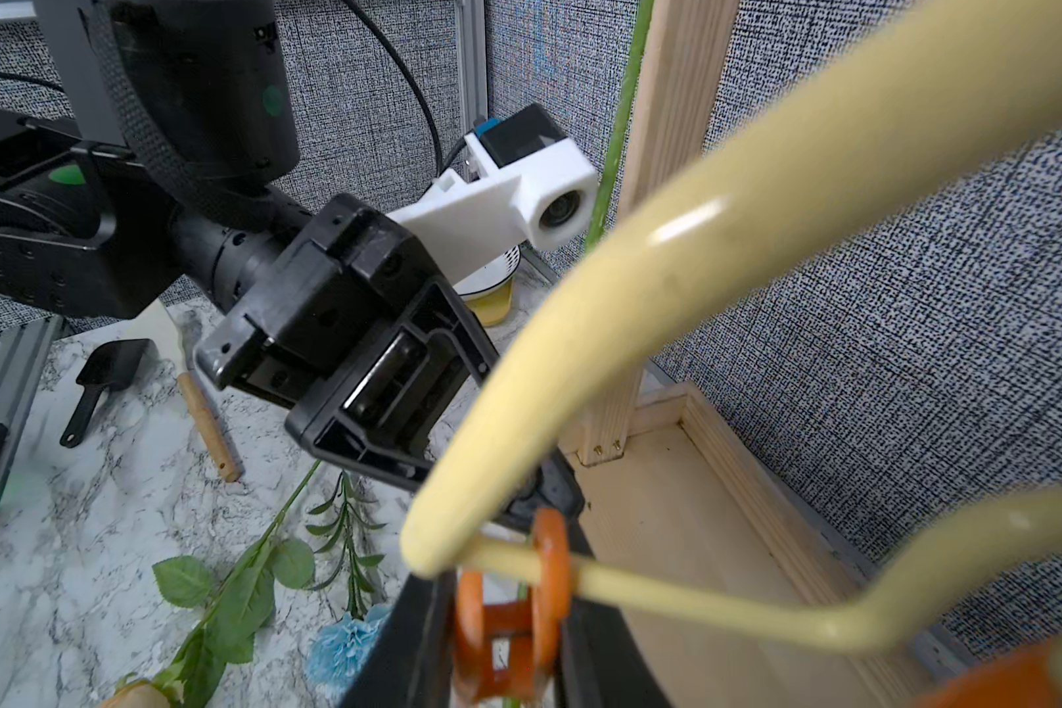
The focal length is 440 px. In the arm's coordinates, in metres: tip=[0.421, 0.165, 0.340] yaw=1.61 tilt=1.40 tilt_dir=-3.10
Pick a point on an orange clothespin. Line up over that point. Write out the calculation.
Orange clothespin: at (513, 629)
Going straight down, the gripper lands: below the picture
Offset right in the picture ≈ 0.001 m
Offset up in the picture ≈ -0.014 m, after correcting for the viewing angle (in raw pixels, the point is above the landing spot)
Picture right, in the arm's axes = (cos(yaw), sin(yaw)) = (cos(1.61), sin(1.61)) = (-0.039, 0.999)
Picture up, in the arm's axes = (-sin(yaw), cos(yaw)) = (-0.999, -0.039)
Move = offset right × picture right + offset up × picture up = 0.001 × (-0.039, 0.999) + (-0.014) × (-0.999, -0.039) = (0.014, 0.002) m
Goal = tip + move = (0.421, 0.165) + (0.014, 0.002) = (0.435, 0.167) m
Length of the move = √(0.014² + 0.002²) = 0.014 m
Lined up before moving (within 0.02 m)? 0.014 < 0.02, so yes
